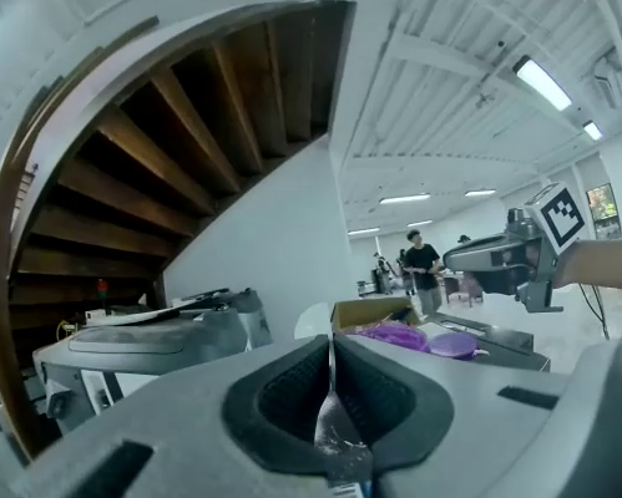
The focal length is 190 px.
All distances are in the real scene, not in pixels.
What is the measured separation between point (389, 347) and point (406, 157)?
3080 mm

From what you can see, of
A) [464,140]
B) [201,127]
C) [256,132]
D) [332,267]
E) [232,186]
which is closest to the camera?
[201,127]

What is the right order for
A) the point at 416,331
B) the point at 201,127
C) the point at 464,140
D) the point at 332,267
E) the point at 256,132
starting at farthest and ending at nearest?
the point at 464,140 → the point at 332,267 → the point at 256,132 → the point at 201,127 → the point at 416,331

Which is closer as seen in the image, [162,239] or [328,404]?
[328,404]

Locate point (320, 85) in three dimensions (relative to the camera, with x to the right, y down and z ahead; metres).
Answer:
(0.059, -1.299, 1.199)

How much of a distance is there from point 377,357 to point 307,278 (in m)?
1.542

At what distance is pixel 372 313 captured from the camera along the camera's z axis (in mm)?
1199

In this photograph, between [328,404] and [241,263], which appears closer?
[328,404]

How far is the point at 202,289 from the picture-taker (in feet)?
5.025

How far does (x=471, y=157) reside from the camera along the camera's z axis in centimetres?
246.5

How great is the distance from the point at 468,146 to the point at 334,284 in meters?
3.013

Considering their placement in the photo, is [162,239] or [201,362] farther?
[162,239]

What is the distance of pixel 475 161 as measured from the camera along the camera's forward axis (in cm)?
254.2

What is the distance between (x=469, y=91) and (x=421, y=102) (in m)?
0.554

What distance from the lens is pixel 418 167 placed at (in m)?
2.754

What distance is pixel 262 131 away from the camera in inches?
49.90

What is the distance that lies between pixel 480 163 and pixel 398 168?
1.868 metres

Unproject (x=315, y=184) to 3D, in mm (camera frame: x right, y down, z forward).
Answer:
(43, -600, 1699)

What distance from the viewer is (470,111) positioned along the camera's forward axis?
4.786 ft

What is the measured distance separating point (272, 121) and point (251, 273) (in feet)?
3.942

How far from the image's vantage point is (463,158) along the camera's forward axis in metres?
2.473

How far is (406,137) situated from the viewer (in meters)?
2.031

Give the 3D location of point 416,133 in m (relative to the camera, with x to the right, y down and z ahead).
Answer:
(1.339, -1.480, 1.957)
